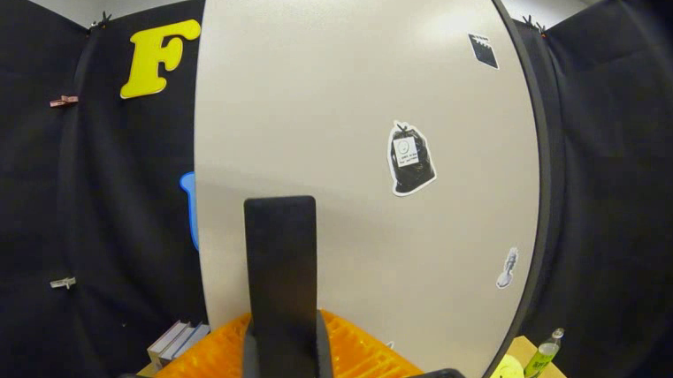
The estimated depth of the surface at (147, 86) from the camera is 0.716 m.
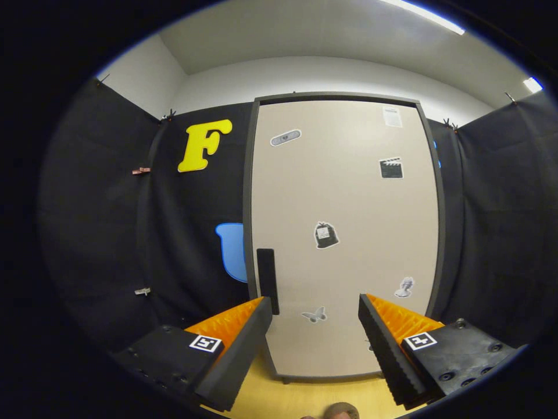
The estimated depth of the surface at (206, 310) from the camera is 0.788 m.
